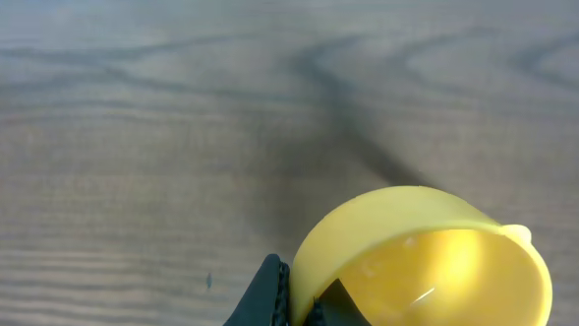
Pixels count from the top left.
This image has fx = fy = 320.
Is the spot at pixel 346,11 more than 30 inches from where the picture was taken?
no
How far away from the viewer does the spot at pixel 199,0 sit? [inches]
13.0 inches
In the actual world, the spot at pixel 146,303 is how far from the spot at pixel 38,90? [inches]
9.1 inches
